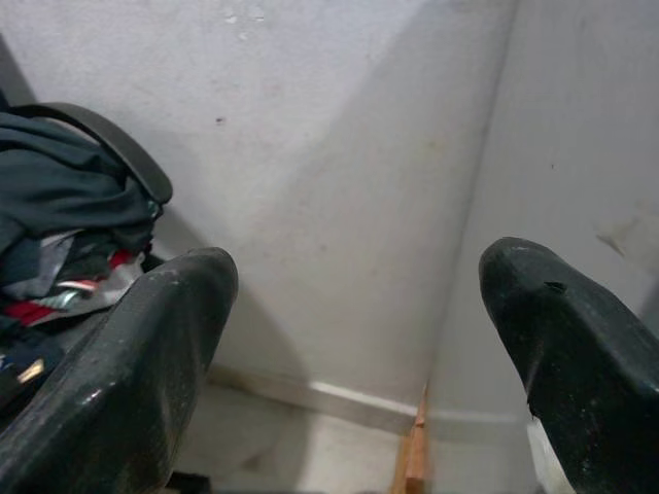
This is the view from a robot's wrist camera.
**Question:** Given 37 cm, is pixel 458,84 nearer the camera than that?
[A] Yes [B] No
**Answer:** B

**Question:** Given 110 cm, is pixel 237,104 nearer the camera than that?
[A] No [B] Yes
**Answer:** B

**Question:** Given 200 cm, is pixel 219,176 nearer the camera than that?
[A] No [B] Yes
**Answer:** B

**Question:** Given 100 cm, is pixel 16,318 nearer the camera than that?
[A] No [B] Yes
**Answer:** B

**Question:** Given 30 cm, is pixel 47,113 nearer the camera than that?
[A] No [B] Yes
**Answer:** A

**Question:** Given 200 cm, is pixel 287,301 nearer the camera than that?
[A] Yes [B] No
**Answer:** A

